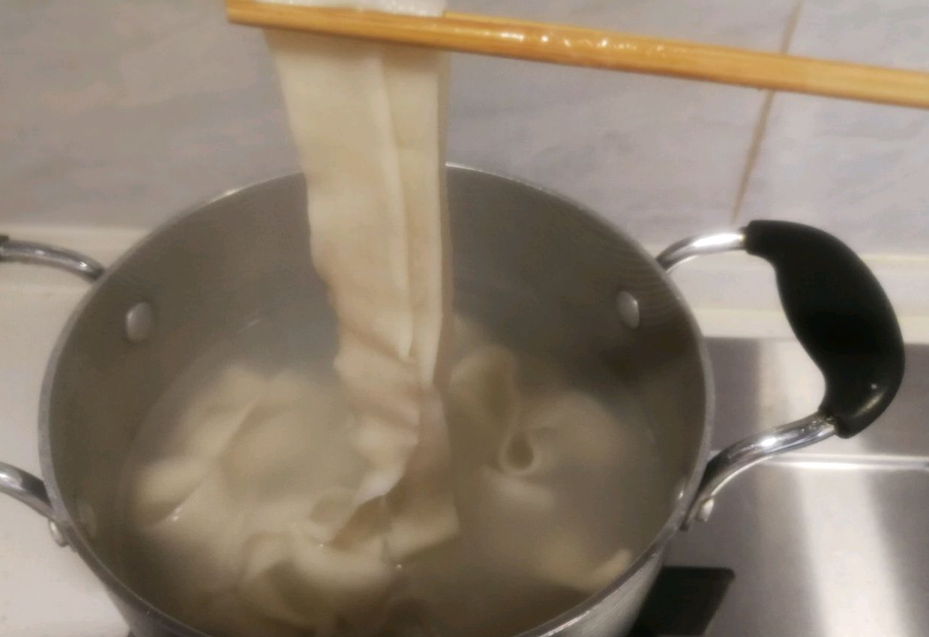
the pot side handle @ (822, 331) measured width:
70mm.
the pot side handle @ (822, 331) distance from lens:
405mm.
estimated width of the wide flat noodle @ (383, 258):
41mm.
the wide flat noodle @ (383, 258) range from camera:
394mm.
distance from the wide flat noodle @ (383, 258) to the pot side handle @ (822, 331):
145mm.
